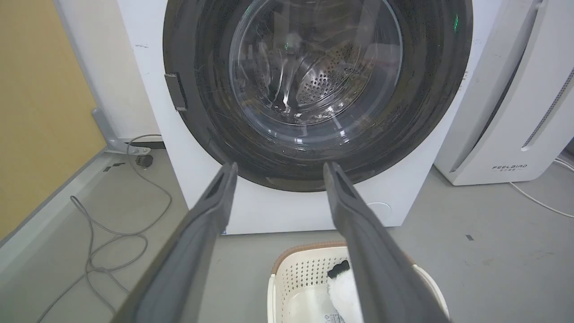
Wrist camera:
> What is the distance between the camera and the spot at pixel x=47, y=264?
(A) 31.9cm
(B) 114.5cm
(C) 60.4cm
C
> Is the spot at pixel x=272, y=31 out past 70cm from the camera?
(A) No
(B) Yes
A
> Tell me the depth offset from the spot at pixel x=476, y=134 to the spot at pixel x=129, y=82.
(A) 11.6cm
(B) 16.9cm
B
